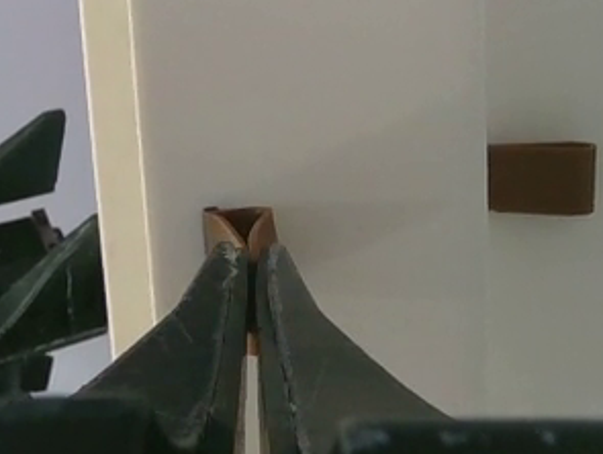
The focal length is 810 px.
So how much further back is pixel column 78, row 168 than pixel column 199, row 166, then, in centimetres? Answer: 85.8 centimetres
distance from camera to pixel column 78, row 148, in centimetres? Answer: 100.3 centimetres
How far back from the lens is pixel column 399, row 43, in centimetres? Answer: 15.5 centimetres
